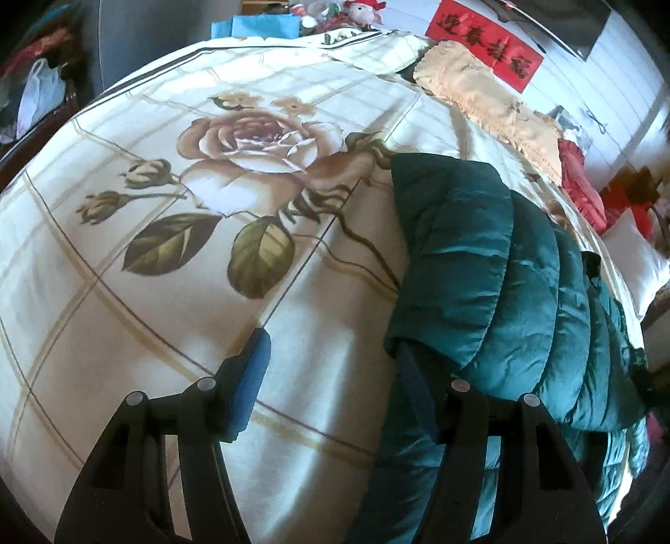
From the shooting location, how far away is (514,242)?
0.123 metres

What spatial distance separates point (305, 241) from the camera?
0.160 meters

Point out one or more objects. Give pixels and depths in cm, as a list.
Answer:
- floral bedspread [210, 250]: 14.1 cm
- dark green quilted puffer jacket [493, 284]: 11.1 cm

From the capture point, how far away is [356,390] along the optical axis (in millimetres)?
121

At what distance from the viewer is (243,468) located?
88 mm

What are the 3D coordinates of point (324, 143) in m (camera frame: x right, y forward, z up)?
(-0.006, 0.227, 0.126)

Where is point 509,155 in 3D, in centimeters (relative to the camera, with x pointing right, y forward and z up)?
(38.0, 41.2, 25.2)

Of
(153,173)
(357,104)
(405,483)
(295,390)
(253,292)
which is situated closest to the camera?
(405,483)

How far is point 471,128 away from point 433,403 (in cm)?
48.2

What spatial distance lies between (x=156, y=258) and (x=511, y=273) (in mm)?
202

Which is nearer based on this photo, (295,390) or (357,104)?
(295,390)

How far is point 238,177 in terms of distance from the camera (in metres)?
0.177

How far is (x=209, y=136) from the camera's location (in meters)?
0.196

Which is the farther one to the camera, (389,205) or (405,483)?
(389,205)

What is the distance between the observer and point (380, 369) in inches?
5.09

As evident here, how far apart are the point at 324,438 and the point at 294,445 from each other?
1.5 cm

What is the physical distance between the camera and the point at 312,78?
33.1 centimetres

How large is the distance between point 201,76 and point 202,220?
0.278 m
